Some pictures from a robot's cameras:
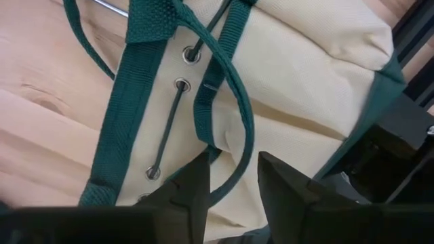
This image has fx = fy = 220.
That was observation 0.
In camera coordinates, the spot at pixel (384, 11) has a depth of 0.190 m.
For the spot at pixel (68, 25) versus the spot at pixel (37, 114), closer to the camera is the spot at pixel (68, 25).
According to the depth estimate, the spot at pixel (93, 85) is 0.195 m from the camera.
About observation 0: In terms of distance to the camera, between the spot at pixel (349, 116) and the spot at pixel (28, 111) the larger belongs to the spot at pixel (28, 111).
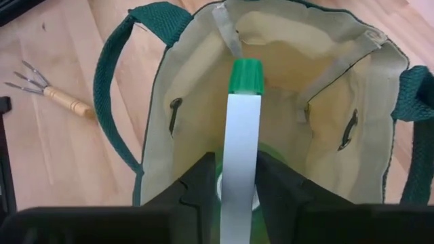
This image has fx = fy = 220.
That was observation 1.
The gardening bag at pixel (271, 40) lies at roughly 0.152 m from the camera.
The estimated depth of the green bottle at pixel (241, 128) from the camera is 0.094 m.
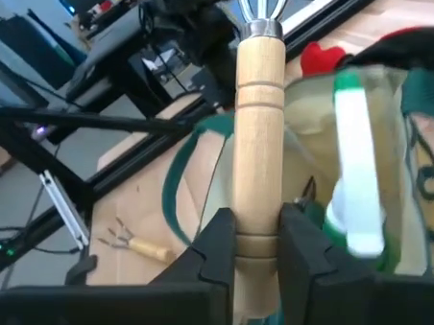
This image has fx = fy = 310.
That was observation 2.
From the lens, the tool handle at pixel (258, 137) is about 0.100 m away.
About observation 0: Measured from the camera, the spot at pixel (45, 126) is 0.206 m away.
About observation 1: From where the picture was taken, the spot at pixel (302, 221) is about 0.059 m away.
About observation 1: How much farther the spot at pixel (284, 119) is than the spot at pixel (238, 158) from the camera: 0.159 m.
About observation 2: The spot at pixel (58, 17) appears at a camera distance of 4.135 m.
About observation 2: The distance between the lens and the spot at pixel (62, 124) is 0.522 m.
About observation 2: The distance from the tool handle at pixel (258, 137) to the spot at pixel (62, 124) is 0.505 m.
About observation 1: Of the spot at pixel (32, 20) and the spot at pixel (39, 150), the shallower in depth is the spot at pixel (39, 150).
